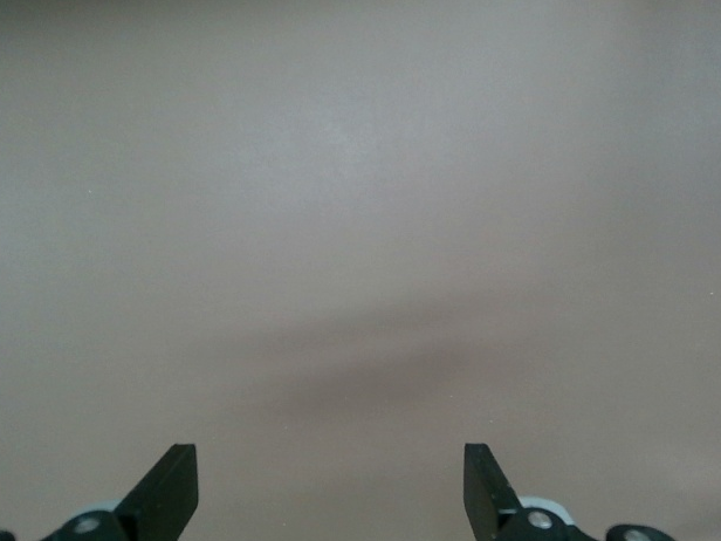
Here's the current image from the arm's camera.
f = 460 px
the spot at pixel (x=182, y=493) camera depth = 137 mm
real distance the spot at pixel (x=475, y=286) to the spot at pixel (x=182, y=493) = 521 mm
the spot at pixel (x=475, y=286) distance from viewpoint = 611 mm
distance camera to the spot at pixel (x=32, y=55) = 566 mm
the spot at pixel (x=411, y=331) z-depth = 619 mm
est. distance the spot at pixel (x=32, y=55) to the spot at pixel (x=266, y=253) = 377 mm
the spot at pixel (x=418, y=267) depth value = 607 mm
lens-to-spot at pixel (x=499, y=134) distance = 584 mm
